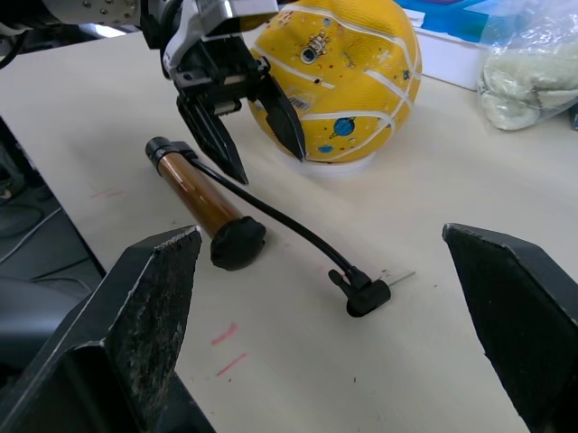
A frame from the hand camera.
1. Say which is more distant from the camera: the spot at pixel (236, 46) or the spot at pixel (162, 326).
the spot at pixel (236, 46)
2. Say which is more distant from the camera: the small black fitting at pixel (361, 290) or the spot at pixel (77, 215).
the spot at pixel (77, 215)
3. Say which is more distant from the camera: the spot at pixel (396, 45) or the spot at pixel (291, 384).
the spot at pixel (396, 45)
4. Say which is more distant from the camera: the spot at pixel (221, 260) or the spot at pixel (92, 304).
the spot at pixel (221, 260)
